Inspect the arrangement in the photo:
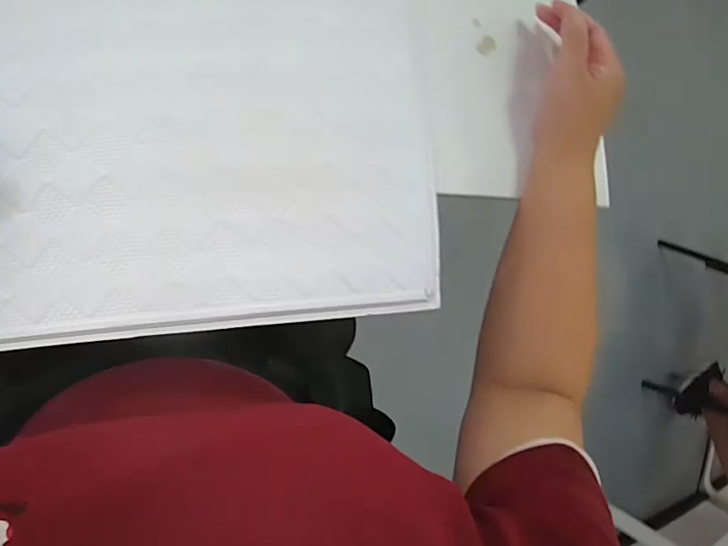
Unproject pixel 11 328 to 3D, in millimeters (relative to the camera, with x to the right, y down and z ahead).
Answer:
(-191, 27, 243)

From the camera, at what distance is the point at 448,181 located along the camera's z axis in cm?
34.9

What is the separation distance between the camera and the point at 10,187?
23.9 centimetres

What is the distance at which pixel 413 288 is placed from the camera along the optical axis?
339mm

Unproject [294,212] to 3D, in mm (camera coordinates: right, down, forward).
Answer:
(-39, -35, 307)

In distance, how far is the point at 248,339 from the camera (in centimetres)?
47.2

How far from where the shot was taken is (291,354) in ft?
1.631

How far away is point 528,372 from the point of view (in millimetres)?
346

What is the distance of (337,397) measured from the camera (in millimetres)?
520

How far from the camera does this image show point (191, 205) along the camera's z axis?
284mm

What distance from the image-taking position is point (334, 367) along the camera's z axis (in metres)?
0.536

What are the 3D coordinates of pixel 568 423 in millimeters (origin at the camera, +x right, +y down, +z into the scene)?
(150, 95, 343)
